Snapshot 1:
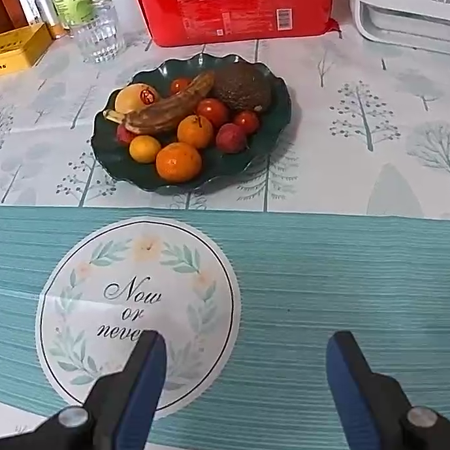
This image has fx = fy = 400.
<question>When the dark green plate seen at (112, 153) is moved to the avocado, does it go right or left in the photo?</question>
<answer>right</answer>
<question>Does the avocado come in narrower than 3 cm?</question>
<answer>no</answer>
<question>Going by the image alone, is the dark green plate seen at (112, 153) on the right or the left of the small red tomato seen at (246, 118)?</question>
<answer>left</answer>
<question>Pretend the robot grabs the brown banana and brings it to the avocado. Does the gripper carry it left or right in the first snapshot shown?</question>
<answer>right</answer>
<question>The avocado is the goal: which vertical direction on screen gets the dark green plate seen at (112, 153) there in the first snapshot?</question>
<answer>up</answer>
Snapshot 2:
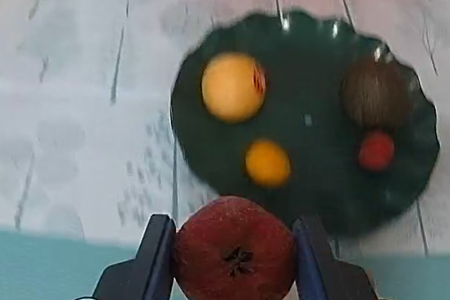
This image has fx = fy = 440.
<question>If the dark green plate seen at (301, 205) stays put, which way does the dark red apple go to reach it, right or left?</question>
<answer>right</answer>
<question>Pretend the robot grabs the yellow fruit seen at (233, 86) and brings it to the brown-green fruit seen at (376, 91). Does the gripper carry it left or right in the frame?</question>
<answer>right</answer>
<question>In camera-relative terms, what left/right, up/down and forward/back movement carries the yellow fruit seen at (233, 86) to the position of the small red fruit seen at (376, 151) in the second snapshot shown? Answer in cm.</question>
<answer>right: 11.8 / down: 5.3 / back: 0.6</answer>
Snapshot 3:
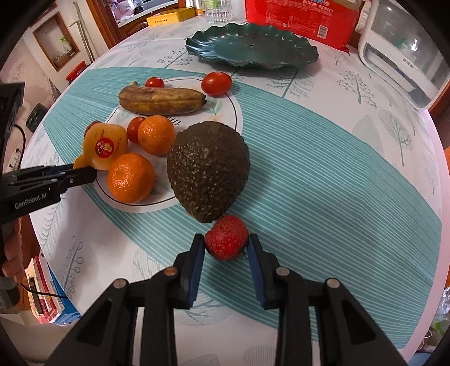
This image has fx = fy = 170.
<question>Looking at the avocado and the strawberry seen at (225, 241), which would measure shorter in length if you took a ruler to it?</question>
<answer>strawberry</answer>
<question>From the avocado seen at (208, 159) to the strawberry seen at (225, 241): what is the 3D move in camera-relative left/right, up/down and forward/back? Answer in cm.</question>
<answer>right: 1.0 / down: 5.1 / forward: 1.0</answer>
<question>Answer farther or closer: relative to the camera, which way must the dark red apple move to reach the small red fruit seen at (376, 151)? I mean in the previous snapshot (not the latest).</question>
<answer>farther</answer>
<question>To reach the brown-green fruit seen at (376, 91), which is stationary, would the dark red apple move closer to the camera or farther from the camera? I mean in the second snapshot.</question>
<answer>farther</answer>
